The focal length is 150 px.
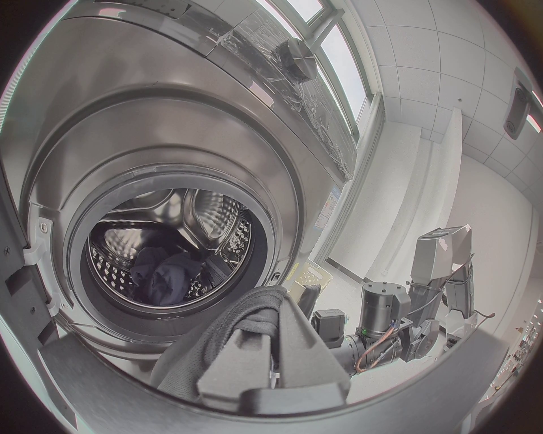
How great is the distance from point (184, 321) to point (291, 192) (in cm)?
33.8

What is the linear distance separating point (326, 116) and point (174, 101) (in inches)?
8.24

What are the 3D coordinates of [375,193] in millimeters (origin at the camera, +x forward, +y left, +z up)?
(1974, -1623, 366)

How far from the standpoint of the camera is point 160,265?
29.4 cm

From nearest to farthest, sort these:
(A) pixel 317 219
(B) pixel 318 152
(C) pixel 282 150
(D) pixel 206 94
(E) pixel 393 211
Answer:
(D) pixel 206 94, (C) pixel 282 150, (B) pixel 318 152, (A) pixel 317 219, (E) pixel 393 211

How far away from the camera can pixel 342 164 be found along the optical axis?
280mm

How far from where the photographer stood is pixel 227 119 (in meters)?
0.127

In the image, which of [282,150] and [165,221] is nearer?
[282,150]

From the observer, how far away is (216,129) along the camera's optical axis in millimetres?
127

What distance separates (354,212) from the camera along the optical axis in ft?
7.147

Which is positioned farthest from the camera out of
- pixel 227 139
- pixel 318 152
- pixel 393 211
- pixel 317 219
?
pixel 393 211

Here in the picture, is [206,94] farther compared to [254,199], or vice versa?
[254,199]

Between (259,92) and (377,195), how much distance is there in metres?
2.478

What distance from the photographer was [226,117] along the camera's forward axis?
0.412 feet

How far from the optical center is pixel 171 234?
0.401 metres

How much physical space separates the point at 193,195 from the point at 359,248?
7.810ft

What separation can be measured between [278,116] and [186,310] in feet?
1.309

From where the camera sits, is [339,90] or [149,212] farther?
[339,90]

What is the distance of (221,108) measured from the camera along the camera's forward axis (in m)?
0.117

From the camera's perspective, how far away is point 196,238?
468 mm

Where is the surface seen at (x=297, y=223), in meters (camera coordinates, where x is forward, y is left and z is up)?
(0.281, -0.051, -0.012)

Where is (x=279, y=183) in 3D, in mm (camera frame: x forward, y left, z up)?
(212, -12, 49)

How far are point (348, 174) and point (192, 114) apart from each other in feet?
1.071
